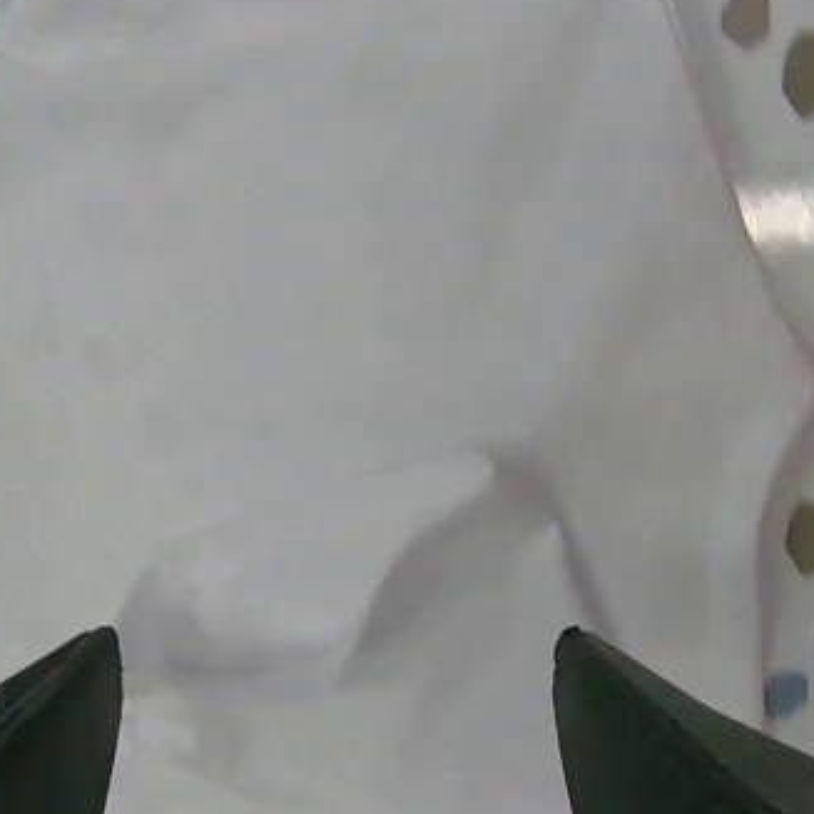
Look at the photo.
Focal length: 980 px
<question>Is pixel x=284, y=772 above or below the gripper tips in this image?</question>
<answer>Below.</answer>
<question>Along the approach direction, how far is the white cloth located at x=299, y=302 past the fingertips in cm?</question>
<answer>16.9cm.</answer>
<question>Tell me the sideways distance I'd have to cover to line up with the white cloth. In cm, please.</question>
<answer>1.2cm left.</answer>
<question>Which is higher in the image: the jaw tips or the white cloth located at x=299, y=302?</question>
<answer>The white cloth located at x=299, y=302.</answer>
